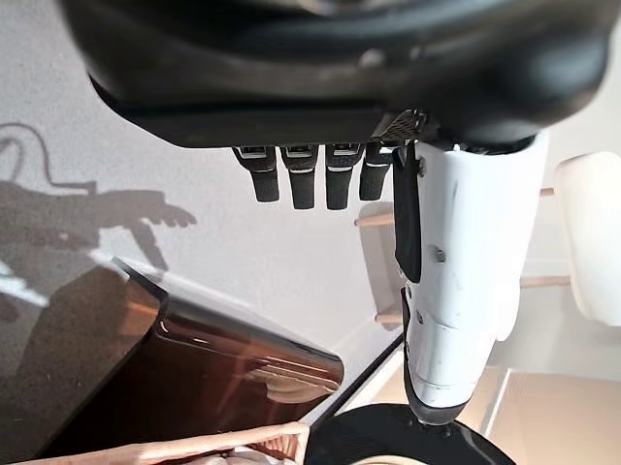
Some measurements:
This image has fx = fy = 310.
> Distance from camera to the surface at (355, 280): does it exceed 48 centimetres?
yes
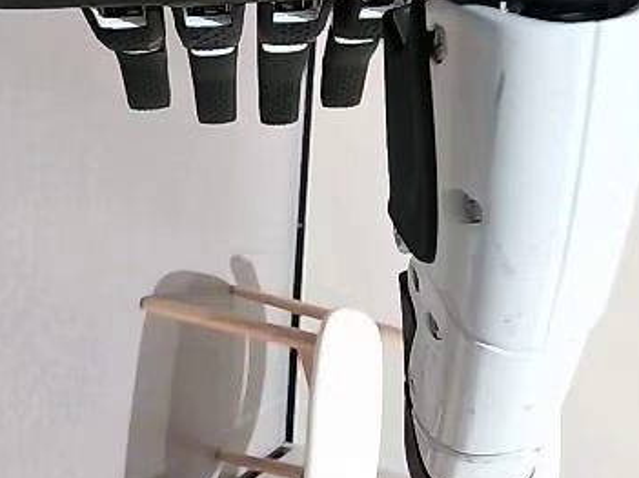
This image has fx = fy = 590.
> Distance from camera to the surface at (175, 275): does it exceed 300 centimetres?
no
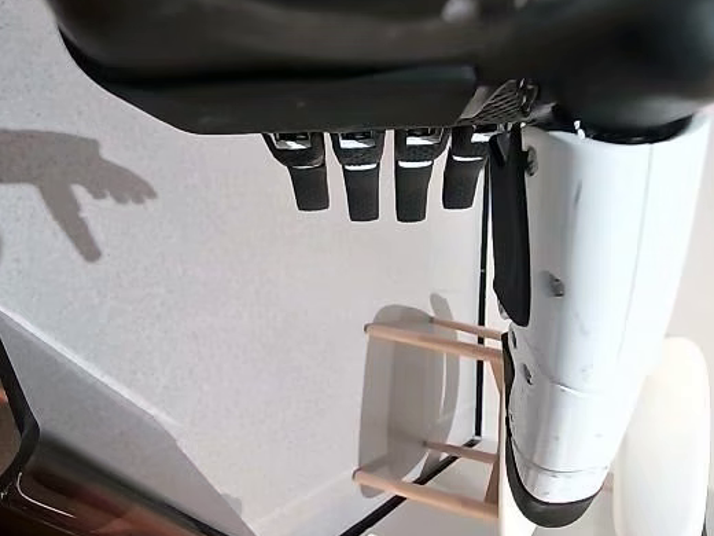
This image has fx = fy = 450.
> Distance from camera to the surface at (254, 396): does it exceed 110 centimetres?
no
